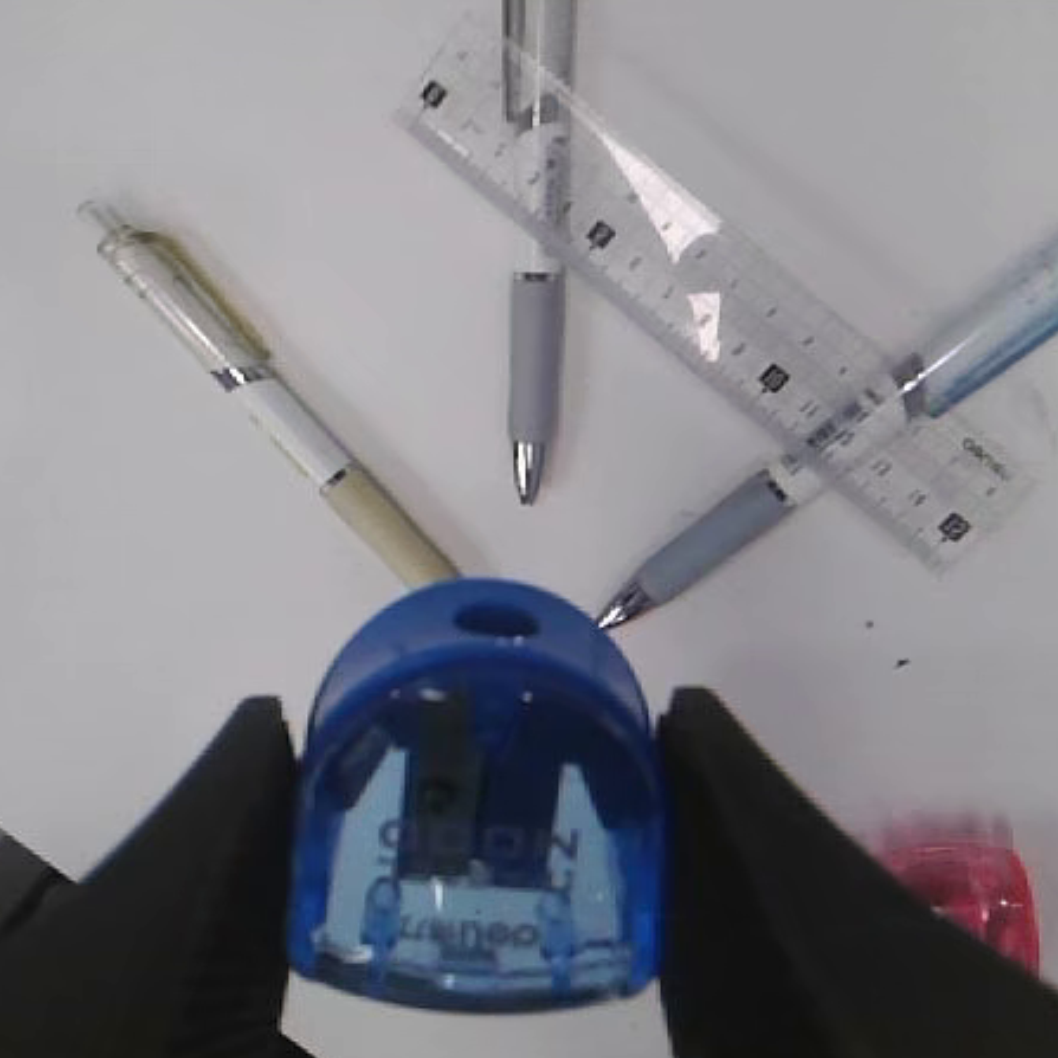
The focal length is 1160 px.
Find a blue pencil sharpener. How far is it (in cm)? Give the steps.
Position in the image: (479, 857)
Edge pixels: (468, 1010), (496, 580)
Apparent size = sqrt((496 - 468)^2 + (1010 - 580)^2) = 431 px
Real size: about 4.1 cm
Depth = focal length * real size / apparent size = 1160 * 4.1 / 431 = 11.0 cm
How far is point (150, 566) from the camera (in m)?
0.319
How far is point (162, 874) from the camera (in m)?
0.083
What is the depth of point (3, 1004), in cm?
6.8
